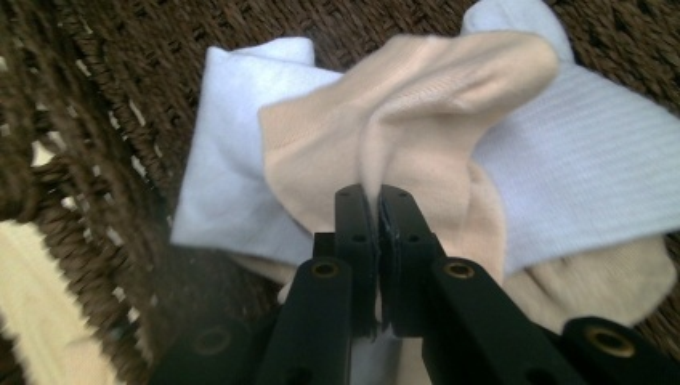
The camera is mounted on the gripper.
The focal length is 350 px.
For this image, determine the depth of the spot at (560,90). Measure in cm. Roughly is fine. Approx. 12 cm
I need the actual distance from the spot at (113,207) to the spot at (244,278), not the on-screen one. Measure in cm. Roughly is fine. Approx. 6 cm
For this image, determine the depth of the spot at (223,172). Measure in cm. Roughly is fine. Approx. 13 cm
Nearer to camera: the spot at (244,278), or the spot at (113,207)? The spot at (113,207)
Estimate the distance that separates the spot at (348,182) and the spot at (560,90). Measure in cm. Roughly is fine. Approx. 8 cm
Where along the depth axis is the spot at (517,121), counting from the camera in cm? Roughly is fine. Approx. 12 cm
Estimate how far from the lens the spot at (348,182) is. Measure in cm. Roughly is fine. Approx. 11 cm
Find the distance between the spot at (223,172) and the spot at (517,121). Measure in cm. Roughly is fine. Approx. 11 cm
